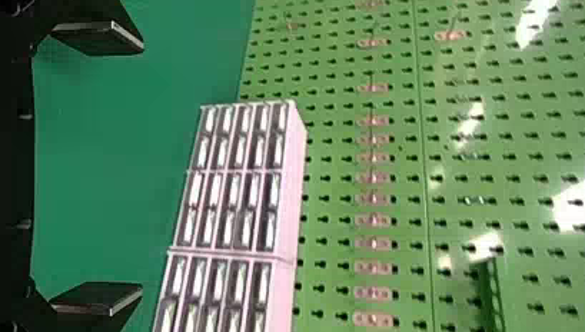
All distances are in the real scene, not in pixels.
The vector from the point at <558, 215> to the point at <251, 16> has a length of 98 cm.
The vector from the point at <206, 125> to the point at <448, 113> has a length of 56 cm.
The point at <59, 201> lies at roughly 40 cm from the camera.
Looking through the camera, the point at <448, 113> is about 73 cm away.
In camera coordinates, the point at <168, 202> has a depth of 61 cm.
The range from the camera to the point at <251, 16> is 102 cm.
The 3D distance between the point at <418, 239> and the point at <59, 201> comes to 63 cm.
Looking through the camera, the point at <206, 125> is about 69 cm away.
